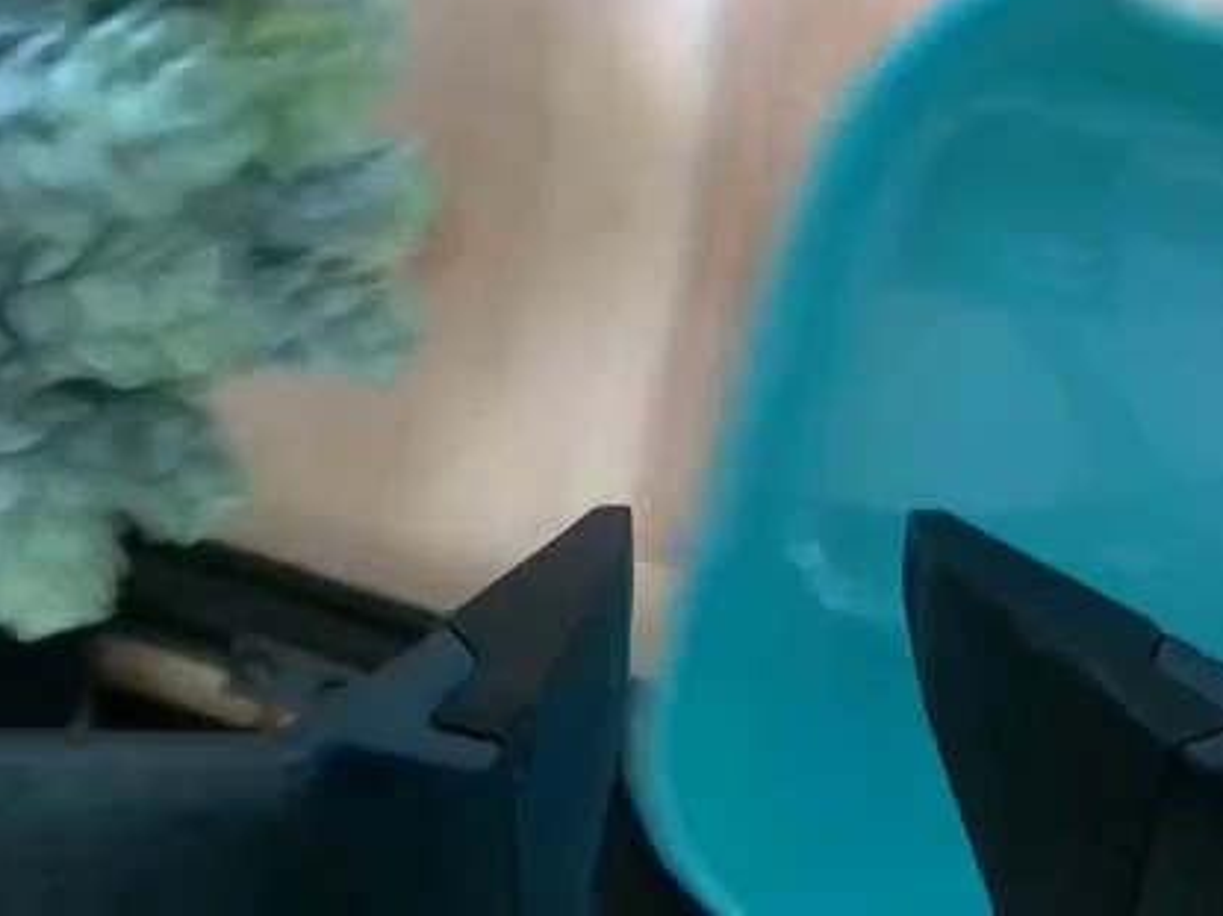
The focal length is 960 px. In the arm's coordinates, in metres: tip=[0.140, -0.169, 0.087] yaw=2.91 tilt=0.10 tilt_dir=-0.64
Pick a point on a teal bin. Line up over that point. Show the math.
Teal bin: at (1192, 316)
Where the gripper would land: (777, 352)
Offset right in the picture ≈ 0.079 m
Offset up in the picture ≈ 0.009 m
Picture right, in the arm's axes = (cos(yaw), sin(yaw)) = (cos(2.91), sin(2.91)) = (-0.973, 0.230)
Picture up, in the arm's axes = (-sin(yaw), cos(yaw)) = (-0.230, -0.973)
Move = offset right · picture right + offset up · picture up = 0.079 · (-0.973, 0.230) + 0.009 · (-0.230, -0.973) = (-0.079, 0.009) m
New position = tip + move = (0.140, -0.169) + (-0.079, 0.009) = (0.061, -0.160) m
Distance to move = √((-0.079)² + 0.009²) = 0.080 m
Lined up before moving (within 0.02 m)? 0.080 ≥ 0.02, so no
